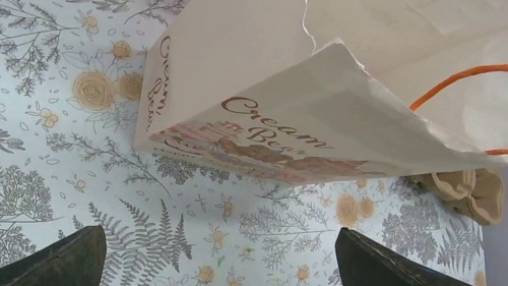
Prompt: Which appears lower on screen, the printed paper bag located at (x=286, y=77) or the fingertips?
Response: the fingertips

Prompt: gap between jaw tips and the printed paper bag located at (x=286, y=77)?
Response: 10.4 cm

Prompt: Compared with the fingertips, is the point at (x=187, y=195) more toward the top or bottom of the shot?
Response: top

